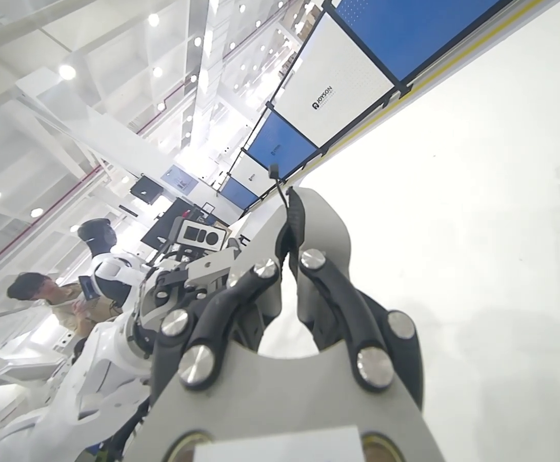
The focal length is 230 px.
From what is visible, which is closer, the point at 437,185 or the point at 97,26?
the point at 437,185

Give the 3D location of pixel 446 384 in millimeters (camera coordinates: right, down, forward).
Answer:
(115, 104, 157)

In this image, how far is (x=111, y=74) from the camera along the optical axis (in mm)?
3350

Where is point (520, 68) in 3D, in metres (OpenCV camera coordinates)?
(0.304, -0.205, 0.229)

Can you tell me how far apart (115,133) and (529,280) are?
3.95 metres

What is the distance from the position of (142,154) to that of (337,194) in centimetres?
347.6

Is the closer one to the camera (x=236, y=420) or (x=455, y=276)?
(x=236, y=420)

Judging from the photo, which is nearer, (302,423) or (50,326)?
(302,423)

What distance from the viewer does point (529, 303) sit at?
0.443 ft

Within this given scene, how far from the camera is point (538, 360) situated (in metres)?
0.12

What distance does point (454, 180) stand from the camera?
9.25 inches

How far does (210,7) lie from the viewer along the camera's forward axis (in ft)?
11.85

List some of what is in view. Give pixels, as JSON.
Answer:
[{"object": "zip tie", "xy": [274, 172]}]

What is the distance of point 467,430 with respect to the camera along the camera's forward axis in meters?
0.14

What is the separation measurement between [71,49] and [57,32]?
0.21m

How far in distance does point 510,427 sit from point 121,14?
433.5cm

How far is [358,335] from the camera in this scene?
64mm

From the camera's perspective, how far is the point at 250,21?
444.4cm
